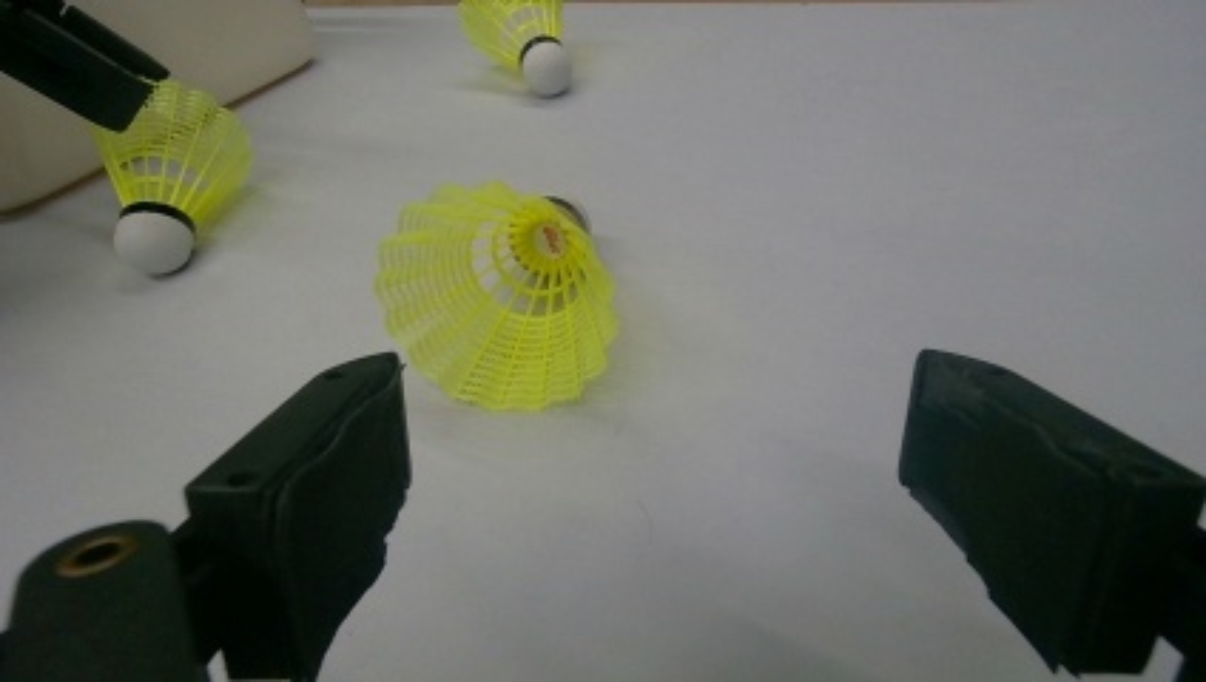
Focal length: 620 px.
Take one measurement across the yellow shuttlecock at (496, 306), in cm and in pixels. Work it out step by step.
Physical size ~ 6.2 cm
Endpoints: (496, 183), (496, 407)
Size in the image = 407 - 183 = 224 px
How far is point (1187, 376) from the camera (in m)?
0.149
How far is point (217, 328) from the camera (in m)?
0.227
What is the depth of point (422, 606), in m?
0.137
